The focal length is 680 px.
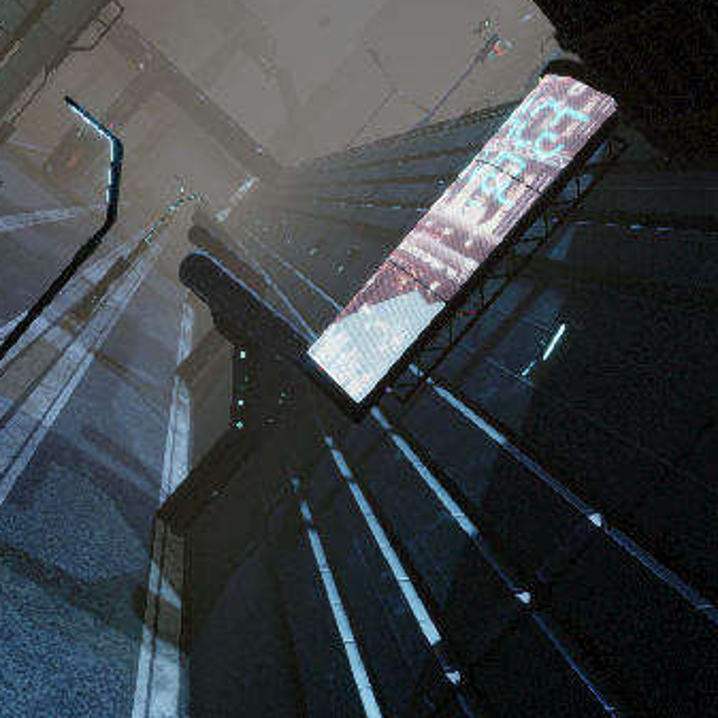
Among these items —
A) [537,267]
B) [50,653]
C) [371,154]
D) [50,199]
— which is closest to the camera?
[50,653]

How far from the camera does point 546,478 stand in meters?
6.82

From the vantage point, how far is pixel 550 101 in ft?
40.3

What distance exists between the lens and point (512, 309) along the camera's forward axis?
33.3ft

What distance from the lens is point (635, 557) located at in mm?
5346

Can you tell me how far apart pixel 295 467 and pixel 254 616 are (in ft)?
9.88

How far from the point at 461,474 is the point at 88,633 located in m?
5.91

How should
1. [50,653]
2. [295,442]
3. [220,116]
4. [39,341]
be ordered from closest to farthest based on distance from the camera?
[50,653]
[295,442]
[39,341]
[220,116]

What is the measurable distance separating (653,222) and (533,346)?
6.94 ft

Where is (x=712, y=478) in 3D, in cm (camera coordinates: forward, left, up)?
(554, -289, -98)

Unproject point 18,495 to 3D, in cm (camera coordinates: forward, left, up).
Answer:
(1136, 566, -227)

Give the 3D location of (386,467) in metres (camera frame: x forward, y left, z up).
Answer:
(9.49, -0.39, -1.52)

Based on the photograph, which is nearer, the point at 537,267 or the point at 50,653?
the point at 50,653

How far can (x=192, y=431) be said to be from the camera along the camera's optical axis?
2136cm

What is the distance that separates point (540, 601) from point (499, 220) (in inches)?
309

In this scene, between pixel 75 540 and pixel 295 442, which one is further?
pixel 295 442

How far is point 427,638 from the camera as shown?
6.59m

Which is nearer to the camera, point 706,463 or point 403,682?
point 706,463

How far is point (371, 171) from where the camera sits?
1014 inches

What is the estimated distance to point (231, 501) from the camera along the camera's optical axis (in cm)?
1425

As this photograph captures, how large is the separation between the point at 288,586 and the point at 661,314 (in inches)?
235

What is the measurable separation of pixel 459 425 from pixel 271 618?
154 inches

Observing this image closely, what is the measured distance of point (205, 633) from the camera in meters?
11.0
